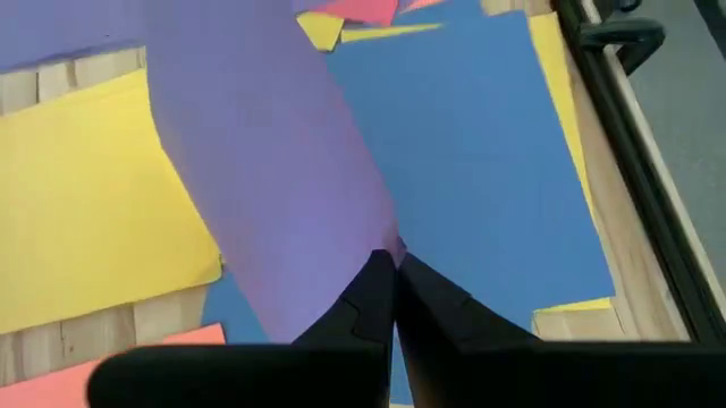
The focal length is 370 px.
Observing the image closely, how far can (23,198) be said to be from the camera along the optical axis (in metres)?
0.39

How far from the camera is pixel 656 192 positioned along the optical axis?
13.40 inches

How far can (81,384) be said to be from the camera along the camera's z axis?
1.125 feet

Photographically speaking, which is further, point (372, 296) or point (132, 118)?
point (132, 118)

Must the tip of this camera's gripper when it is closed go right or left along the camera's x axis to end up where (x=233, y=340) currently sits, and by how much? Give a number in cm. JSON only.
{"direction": "left", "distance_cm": 13.0}

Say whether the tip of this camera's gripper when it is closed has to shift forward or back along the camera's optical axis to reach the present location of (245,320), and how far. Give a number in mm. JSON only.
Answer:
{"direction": "forward", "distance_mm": 238}

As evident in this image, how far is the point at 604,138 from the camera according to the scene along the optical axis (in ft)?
1.20

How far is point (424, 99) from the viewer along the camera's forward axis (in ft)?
1.26

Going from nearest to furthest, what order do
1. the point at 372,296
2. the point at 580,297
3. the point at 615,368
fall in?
the point at 615,368 < the point at 372,296 < the point at 580,297

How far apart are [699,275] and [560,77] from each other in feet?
0.73

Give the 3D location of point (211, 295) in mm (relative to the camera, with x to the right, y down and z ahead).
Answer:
(-143, 87, 354)

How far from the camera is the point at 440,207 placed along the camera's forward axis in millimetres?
359

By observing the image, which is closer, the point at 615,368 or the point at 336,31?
the point at 615,368

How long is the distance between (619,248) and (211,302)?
0.39 meters

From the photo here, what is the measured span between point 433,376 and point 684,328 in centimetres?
38.3

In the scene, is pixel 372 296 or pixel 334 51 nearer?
pixel 372 296

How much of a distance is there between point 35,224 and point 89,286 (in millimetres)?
93

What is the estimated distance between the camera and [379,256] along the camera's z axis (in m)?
0.10

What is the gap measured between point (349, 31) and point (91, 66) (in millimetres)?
301

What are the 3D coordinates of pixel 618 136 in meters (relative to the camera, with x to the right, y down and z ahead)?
(0.252, -0.067, 0.357)

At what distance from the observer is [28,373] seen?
34.8 centimetres

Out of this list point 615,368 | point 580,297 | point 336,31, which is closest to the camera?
point 615,368

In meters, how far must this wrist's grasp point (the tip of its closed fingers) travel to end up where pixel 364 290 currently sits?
0.03

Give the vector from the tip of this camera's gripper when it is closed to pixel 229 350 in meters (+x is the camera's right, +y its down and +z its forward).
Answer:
(-0.023, -0.005, -0.075)

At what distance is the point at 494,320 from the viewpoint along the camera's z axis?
0.07m

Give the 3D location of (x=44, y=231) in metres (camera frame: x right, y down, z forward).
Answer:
(-0.326, 0.028, 0.377)

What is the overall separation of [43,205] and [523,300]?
1.613ft
